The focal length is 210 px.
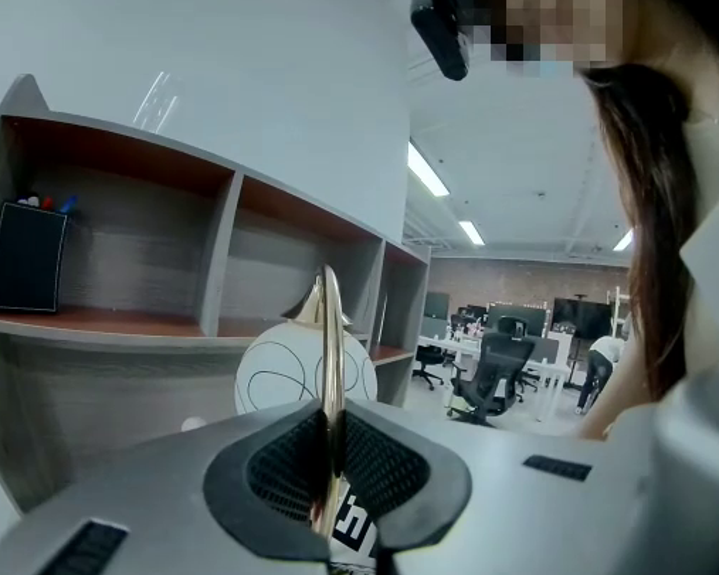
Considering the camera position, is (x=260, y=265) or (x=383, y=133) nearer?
(x=260, y=265)

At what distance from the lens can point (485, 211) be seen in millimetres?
3374

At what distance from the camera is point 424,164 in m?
1.882

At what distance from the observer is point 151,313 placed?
0.227 m

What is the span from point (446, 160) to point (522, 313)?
190.2 centimetres

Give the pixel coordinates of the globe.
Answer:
[282, 370]

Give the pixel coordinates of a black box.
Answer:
(26, 257)

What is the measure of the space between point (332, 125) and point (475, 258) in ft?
16.818

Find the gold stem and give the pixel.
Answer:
(328,361)

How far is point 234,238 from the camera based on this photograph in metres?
0.332

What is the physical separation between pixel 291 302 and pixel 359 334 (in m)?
0.158

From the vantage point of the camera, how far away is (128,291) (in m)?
0.208

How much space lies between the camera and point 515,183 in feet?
7.949

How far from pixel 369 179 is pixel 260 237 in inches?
16.14

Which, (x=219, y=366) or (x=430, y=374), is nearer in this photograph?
(x=219, y=366)

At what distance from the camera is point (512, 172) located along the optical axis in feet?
7.263

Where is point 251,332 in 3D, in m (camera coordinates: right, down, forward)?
(-0.150, 0.063, 0.272)

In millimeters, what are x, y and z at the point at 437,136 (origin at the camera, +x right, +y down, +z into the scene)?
(844, -1555, 1956)

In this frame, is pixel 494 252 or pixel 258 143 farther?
pixel 494 252

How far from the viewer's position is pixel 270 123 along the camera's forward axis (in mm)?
369
